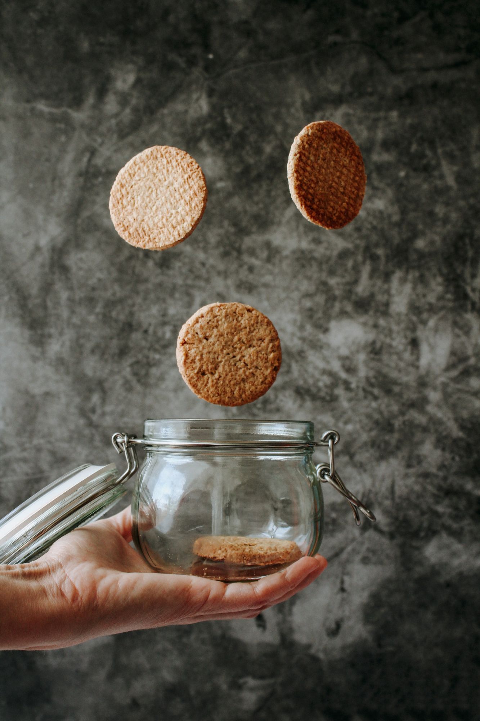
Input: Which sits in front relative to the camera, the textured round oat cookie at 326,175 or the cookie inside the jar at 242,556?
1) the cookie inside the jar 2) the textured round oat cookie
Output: 1)
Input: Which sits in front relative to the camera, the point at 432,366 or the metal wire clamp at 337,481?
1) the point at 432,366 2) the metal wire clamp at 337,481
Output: 2)
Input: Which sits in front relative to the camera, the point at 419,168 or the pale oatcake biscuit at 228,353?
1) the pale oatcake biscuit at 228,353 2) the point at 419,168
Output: 1)
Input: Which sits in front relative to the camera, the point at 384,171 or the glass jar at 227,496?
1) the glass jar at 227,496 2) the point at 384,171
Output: 1)
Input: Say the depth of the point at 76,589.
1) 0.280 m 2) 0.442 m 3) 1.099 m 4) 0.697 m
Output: 2)
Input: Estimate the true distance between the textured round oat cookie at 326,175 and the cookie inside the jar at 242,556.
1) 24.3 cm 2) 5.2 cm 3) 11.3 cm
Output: 1)
